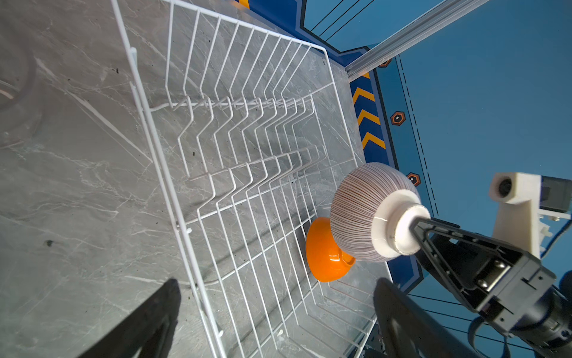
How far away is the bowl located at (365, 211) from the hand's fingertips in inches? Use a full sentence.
The distance separating the bowl located at (365, 211) from the fingertips is 5.7 in.
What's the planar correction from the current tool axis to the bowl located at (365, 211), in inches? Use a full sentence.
The alignment correction needed for the bowl located at (365, 211) in the end effector's frame is 3.6 in right and 1.4 in down.
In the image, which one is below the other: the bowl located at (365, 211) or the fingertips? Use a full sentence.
The fingertips appear below the bowl located at (365, 211) in the image.
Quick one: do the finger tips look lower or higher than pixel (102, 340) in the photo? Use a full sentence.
In the photo, the finger tips appear higher than pixel (102, 340).
